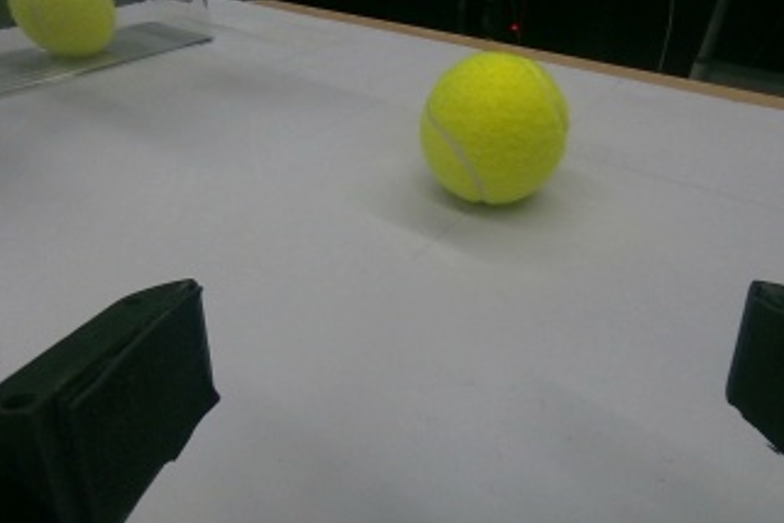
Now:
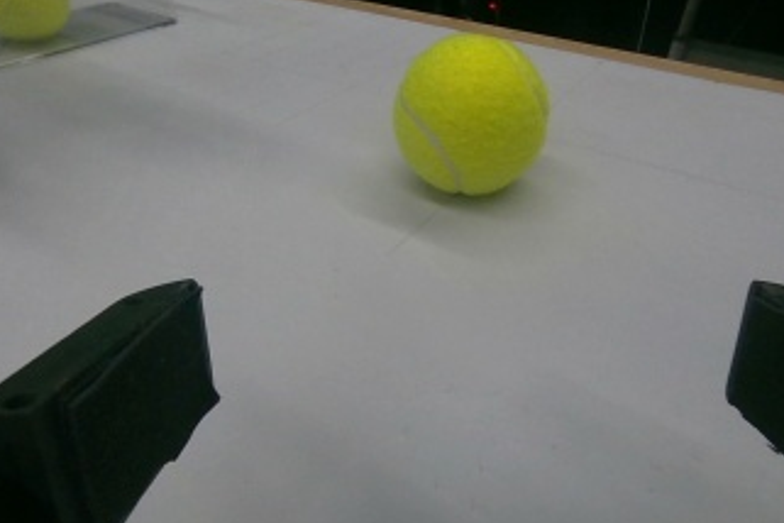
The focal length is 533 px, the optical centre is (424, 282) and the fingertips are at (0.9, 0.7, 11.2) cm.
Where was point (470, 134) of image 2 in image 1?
[493, 146]
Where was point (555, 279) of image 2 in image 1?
[572, 285]
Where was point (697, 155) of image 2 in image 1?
[713, 170]
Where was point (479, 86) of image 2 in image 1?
[503, 101]
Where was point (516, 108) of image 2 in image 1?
[537, 122]
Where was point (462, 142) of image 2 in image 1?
[486, 153]
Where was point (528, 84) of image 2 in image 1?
[550, 99]
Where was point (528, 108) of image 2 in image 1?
[549, 122]
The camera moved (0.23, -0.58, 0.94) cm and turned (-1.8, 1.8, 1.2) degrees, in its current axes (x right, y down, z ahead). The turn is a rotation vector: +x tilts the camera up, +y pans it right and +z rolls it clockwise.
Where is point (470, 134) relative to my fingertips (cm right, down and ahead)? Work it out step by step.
Same point in image 1: (493, 146)
Lens distortion: small
With the camera's turn undone = (493, 146) rotated by (1.8, -1.8, -1.2) degrees = (474, 127)
Disparity in y = 127 - 134 = -7 px, too small to triangulate
Estimated depth ≈ 20.2 cm
Right of the camera = (x - centre x) · depth / focal length = (470 - 424) · 20.2 / 533 = 1.7 cm
Down from the camera = (y - centre y) · depth / focal length = (134 - 282) · 20.2 / 533 = -5.6 cm
From the fingertips = (right, down, depth) - fingertips = (1.7, -5.6, 20.2) - (0.9, 0.7, 11.2) = (0.8, -6.3, 9.0) cm
Between the fingers? no
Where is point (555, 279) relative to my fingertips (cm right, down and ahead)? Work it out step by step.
Same point in image 1: (572, 285)
Lens distortion: small
With the camera's turn undone = (572, 285) rotated by (1.8, -1.8, -1.2) degrees = (554, 265)
Disparity in y = 265 - 279 = -14 px
Pixels from centre = 265 - 282 = -17 px
Depth = (focal length · move down - pixels from centre · move ahead) / disparity = (533 · (-0.58) - (-17) · 0.94) / (-14) = (-309.14 - (-15.98)) / (-14) = -293.16 / (-14) = 20.9 cm
Right of the camera = (x - centre x) · depth / focal length = (555 - 424) · 20.9 / 533 = 5.1 cm
Down from the camera = (y - centre y) · depth / focal length = (279 - 282) · 20.9 / 533 = -0.1 cm
From the fingertips = (right, down, depth) - fingertips = (5.1, -0.1, 20.9) - (0.9, 0.7, 11.2) = (4.2, -0.8, 9.7) cm
Between the fingers? no
